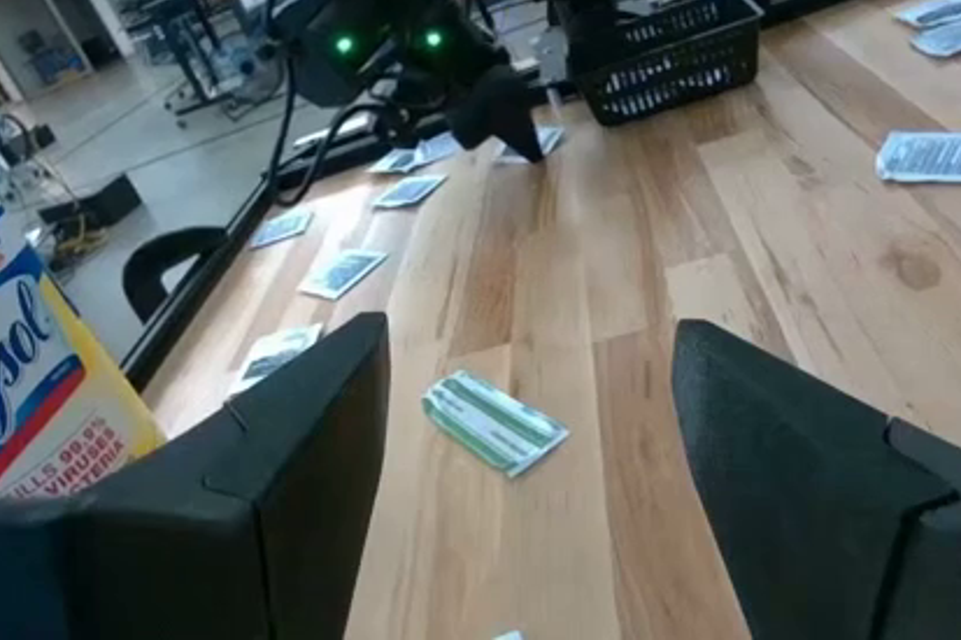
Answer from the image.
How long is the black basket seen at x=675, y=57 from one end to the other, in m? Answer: 0.151 m
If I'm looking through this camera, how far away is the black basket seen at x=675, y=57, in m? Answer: 0.631 m
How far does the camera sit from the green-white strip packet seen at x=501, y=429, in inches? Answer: 14.2 in
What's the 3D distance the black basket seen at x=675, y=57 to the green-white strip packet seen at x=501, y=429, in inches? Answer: 15.5 in
